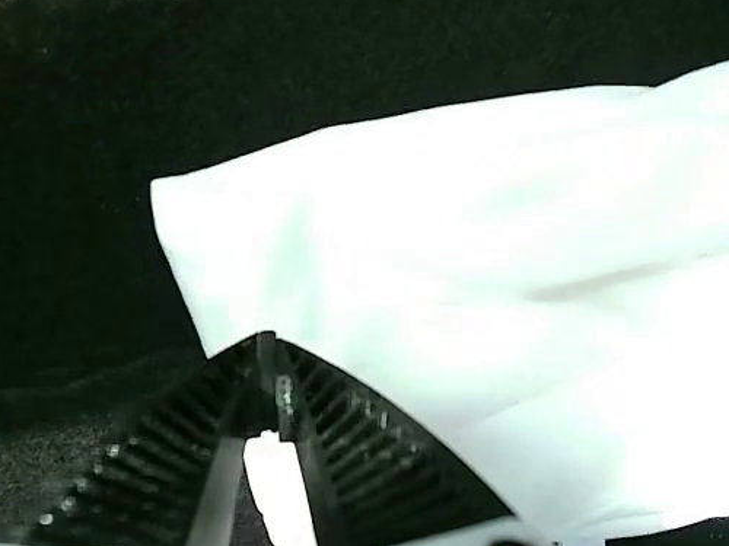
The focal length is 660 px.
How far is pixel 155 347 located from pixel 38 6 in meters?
0.092

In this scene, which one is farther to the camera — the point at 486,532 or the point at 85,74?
the point at 85,74

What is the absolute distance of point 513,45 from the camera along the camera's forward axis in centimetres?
16.3

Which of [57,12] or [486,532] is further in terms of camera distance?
[57,12]

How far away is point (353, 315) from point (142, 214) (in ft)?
0.205

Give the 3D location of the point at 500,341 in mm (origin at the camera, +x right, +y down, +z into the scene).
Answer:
(38, 19, 188)

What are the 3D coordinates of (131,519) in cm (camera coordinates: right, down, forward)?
(-2.9, 3.1, 8.3)

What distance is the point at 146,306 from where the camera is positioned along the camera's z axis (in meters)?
0.181

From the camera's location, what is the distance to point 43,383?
18.7cm

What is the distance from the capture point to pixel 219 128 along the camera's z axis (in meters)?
0.166

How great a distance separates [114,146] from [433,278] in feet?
0.300

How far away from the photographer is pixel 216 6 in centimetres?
15.5

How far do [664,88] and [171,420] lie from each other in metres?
0.142

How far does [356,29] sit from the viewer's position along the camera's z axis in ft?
0.522

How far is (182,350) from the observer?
7.34 inches

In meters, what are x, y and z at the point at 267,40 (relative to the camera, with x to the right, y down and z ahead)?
(-0.023, -0.056, 0.159)

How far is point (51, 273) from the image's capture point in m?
0.177

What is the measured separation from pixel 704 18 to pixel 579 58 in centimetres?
3.1

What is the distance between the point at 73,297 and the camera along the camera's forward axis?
0.586ft

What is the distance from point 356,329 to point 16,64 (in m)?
0.109
